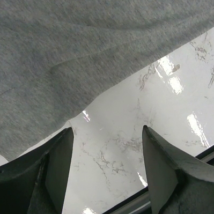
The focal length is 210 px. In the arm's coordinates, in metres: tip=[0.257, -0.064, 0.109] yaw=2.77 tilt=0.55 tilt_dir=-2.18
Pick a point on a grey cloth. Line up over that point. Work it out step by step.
Grey cloth: at (42, 45)
Going straight down, the gripper lands at: (94, 92)
Gap right in the picture ≈ -0.052 m
Gap up in the picture ≈ 0.054 m
Picture right, in the arm's axes = (cos(yaw), sin(yaw)) = (cos(2.77), sin(2.77)) = (-0.932, 0.363)
Picture up, in the arm's axes = (-sin(yaw), cos(yaw)) = (-0.363, -0.932)
Move = gap right · picture right + gap up · picture up = -0.052 · (-0.932, 0.363) + 0.054 · (-0.363, -0.932) = (0.029, -0.069) m
Target = tip + move = (0.257, -0.064) + (0.029, -0.069) = (0.286, -0.133) m
Length of the move = √(0.029² + (-0.069)²) = 0.075 m
Lined up before moving (within 0.02 m)? 0.075 ≥ 0.02, so no
